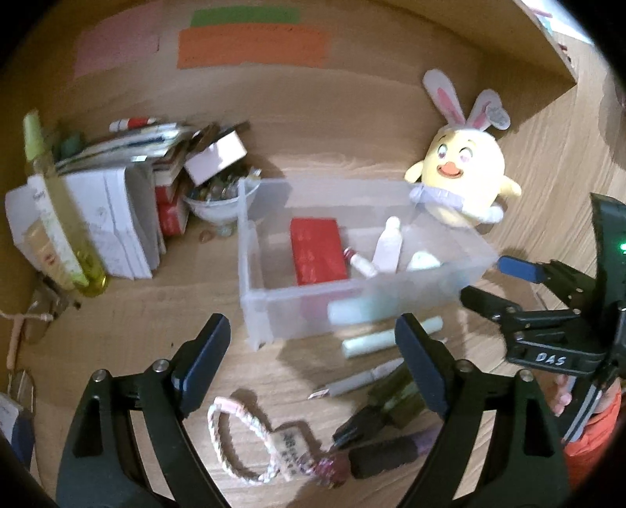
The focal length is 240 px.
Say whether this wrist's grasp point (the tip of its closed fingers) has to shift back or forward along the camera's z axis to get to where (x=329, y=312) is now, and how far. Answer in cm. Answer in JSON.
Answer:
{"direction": "forward", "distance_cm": 4.9}

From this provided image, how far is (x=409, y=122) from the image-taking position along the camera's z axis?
0.36 m

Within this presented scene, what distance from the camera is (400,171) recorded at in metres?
0.42

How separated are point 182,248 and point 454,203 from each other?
0.38 m

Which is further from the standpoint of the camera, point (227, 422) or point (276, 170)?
point (276, 170)

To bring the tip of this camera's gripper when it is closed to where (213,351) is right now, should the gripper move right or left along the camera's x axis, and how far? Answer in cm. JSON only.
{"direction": "left", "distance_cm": 4.1}

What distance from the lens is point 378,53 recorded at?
262 millimetres

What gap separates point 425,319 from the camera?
229 mm

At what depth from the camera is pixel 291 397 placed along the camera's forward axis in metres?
0.16

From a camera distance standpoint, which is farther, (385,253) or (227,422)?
(385,253)

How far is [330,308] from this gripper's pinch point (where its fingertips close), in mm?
46

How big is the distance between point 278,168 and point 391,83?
0.769 feet

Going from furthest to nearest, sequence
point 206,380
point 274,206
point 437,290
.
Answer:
point 274,206 > point 437,290 > point 206,380

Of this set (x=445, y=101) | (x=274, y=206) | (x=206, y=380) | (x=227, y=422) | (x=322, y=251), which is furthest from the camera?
(x=445, y=101)

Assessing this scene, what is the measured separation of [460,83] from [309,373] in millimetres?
523

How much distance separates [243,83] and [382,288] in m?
0.31

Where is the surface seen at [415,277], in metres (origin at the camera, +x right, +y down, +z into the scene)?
(0.081, 0.020, 0.177)

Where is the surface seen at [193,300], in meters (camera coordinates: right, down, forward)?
(-0.120, 0.049, 0.218)

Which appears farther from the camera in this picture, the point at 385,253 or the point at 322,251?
the point at 385,253

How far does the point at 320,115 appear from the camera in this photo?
0.32 m

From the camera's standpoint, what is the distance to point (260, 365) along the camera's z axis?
180 mm

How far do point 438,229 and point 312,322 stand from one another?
22.5 centimetres

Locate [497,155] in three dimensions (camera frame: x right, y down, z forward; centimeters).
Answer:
(29.5, -15.6, 27.5)

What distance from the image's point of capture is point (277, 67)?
254mm

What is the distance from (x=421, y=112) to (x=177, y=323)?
1.567 ft

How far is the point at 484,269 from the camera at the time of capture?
212 mm

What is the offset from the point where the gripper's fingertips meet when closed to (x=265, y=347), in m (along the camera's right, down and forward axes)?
(-0.040, 0.047, 0.063)
